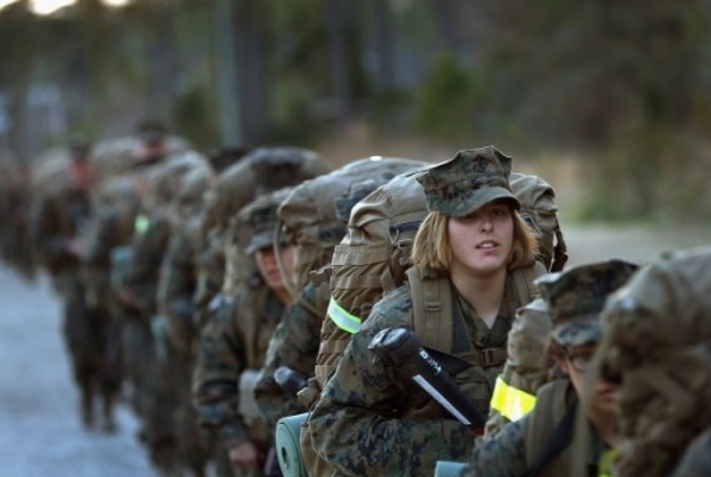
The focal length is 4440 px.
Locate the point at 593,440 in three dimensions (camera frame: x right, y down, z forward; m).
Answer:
(0.53, 0.45, 9.90)

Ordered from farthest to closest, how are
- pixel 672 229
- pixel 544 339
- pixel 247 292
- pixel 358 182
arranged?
pixel 672 229 > pixel 247 292 > pixel 358 182 > pixel 544 339

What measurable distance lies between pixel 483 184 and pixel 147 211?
16191mm

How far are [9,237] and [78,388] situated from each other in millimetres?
45151

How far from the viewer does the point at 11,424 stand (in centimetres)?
3441

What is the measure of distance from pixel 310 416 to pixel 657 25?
64202 millimetres

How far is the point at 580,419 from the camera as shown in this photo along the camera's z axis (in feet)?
32.3

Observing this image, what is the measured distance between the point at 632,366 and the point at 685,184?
4369cm

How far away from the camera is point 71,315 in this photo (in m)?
35.5

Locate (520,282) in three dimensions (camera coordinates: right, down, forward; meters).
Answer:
(0.48, 0.13, 12.92)

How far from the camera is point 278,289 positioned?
18.3 m

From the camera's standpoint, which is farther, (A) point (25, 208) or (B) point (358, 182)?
(A) point (25, 208)

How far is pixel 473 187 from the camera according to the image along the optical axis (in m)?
12.3

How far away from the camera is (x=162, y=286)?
24.5 meters

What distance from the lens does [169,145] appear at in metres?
35.0

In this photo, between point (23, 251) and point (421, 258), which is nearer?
point (421, 258)

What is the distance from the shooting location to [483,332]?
12.7 metres

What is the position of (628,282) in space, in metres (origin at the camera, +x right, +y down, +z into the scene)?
(0.59, 0.10, 9.63)

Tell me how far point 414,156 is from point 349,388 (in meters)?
66.0

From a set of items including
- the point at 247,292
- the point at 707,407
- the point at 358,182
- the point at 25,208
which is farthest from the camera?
the point at 25,208

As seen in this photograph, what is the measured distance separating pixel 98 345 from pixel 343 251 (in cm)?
2105

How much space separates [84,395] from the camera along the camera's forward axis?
111 ft
